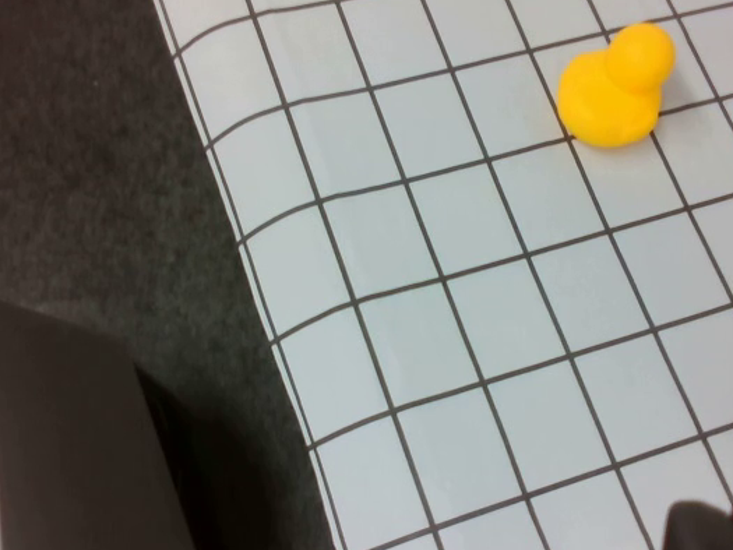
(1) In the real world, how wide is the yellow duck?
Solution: 4.4 cm
